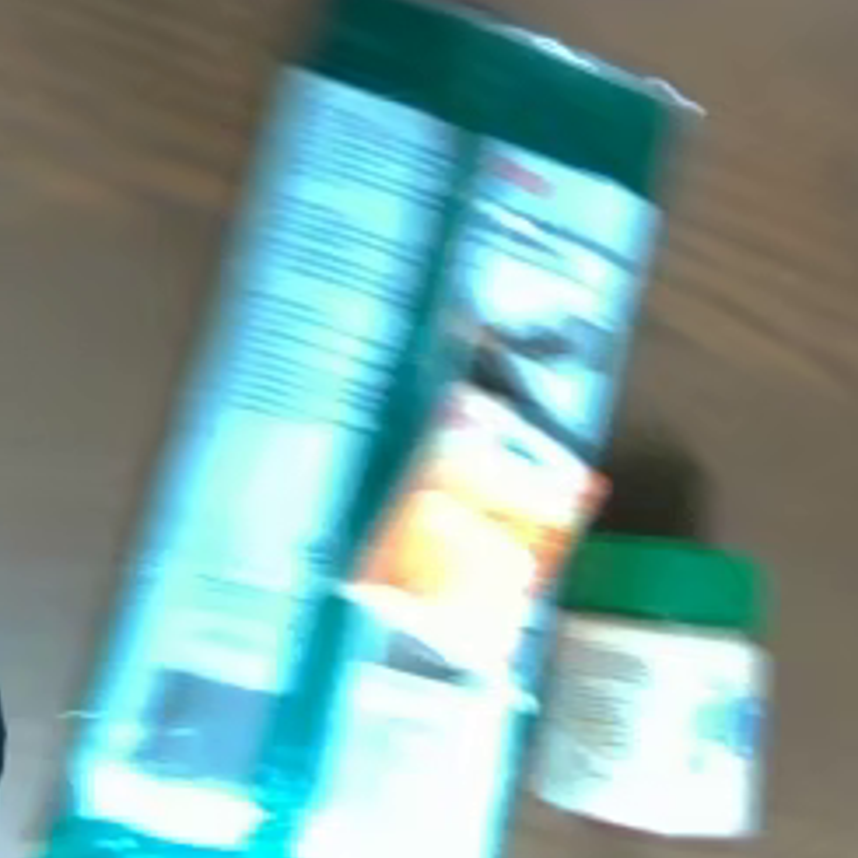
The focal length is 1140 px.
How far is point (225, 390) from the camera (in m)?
0.355
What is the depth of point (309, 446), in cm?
36.0
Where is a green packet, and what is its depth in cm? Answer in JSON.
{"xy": [292, 761], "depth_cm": 34.3}
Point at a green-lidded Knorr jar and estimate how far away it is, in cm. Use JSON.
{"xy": [649, 723], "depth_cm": 33.2}
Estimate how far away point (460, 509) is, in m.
0.344
